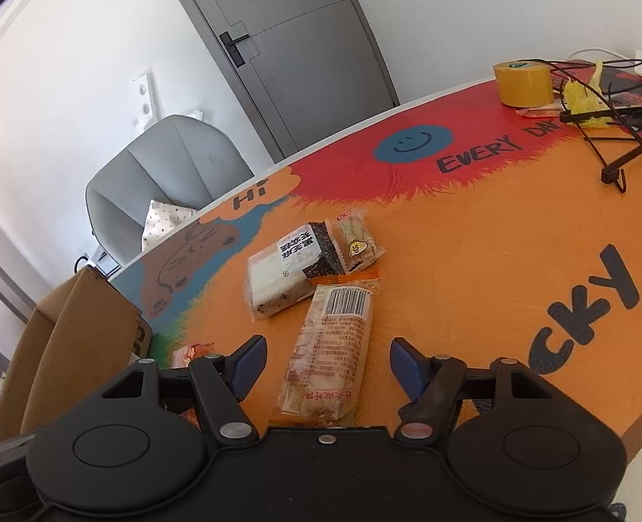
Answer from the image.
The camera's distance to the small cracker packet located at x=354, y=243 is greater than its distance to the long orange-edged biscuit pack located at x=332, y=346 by 2.3 inches.
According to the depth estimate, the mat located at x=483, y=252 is 7.2 inches from the camera.
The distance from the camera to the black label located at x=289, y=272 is 8.1 inches.
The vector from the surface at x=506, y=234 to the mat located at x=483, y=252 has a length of 0.9 inches.
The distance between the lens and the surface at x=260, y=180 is 16.6 inches.
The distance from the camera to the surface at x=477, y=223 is 7.9 inches.
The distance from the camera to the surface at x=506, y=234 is 7.2 inches.
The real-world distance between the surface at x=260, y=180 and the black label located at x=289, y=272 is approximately 10.1 inches.
